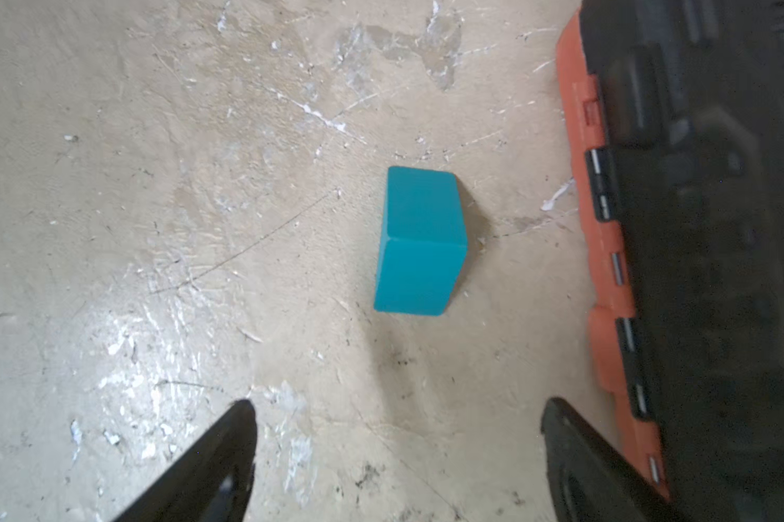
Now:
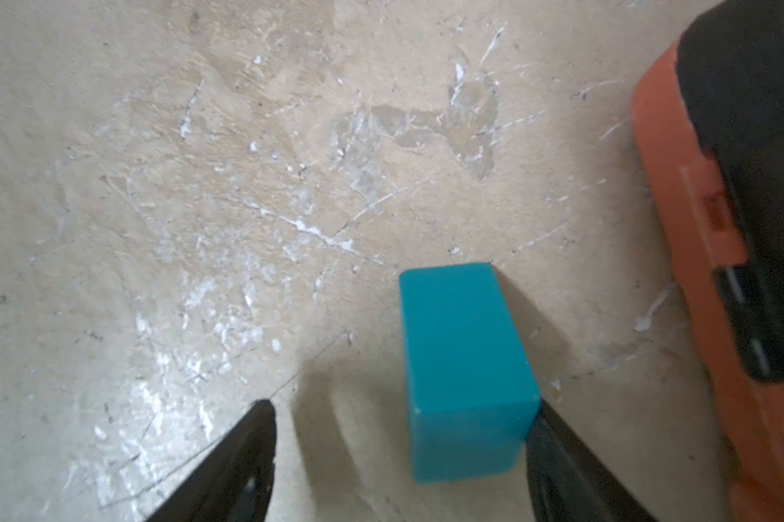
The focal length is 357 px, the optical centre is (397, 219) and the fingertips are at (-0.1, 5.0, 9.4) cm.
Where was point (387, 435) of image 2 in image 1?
[361, 262]
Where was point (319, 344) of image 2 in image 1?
[316, 196]
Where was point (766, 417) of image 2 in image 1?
[603, 244]
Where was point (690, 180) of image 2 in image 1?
[577, 92]
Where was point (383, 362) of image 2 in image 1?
[362, 213]
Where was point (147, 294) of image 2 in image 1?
[188, 146]
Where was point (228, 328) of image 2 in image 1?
[249, 178]
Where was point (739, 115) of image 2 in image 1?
[607, 46]
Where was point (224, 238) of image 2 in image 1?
[249, 112]
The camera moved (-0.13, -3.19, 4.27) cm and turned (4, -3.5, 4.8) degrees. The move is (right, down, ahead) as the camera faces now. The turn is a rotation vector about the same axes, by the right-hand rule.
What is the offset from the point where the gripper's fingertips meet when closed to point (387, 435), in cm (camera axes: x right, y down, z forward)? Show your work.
Match in image 1: (361, 262)
Lens distortion: small
With the camera's turn undone = (361, 262) rotated by (-4, 3.5, -4.8) degrees = (387, 289)
Shift in y = 289 - 435 = -146 px
Pixels from centre = 289 - 219 = 70 px
Depth = (focal length * move down - pixels from centre * move ahead) / shift = (357 * (-3.19) - 70 * 4.27) / (-146) = (-1138.83 - 298.9) / (-146) = -1437.73 / (-146) = 9.8 cm
Right of the camera ~ -0.3 cm
Down from the camera ~ 5.6 cm
Offset = (right, down, depth) - fingertips = (-0.3, 5.6, 9.8) - (-0.1, 5.0, 9.4) = (-0.2, 0.6, 0.4) cm
If I closed now, would that point be between the fingertips? yes
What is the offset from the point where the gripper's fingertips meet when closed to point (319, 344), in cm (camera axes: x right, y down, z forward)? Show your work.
Match in image 1: (316, 196)
Lens distortion: small, but non-square pixels can throw off triangulation
Depth ~ 10.9 cm
Right of the camera ~ -2.4 cm
Down from the camera ~ 3.6 cm
Offset = (right, down, depth) - fingertips = (-2.4, 3.6, 10.9) - (-0.1, 5.0, 9.4) = (-2.3, -1.4, 1.5) cm
If I closed now, would that point be between the fingertips? no
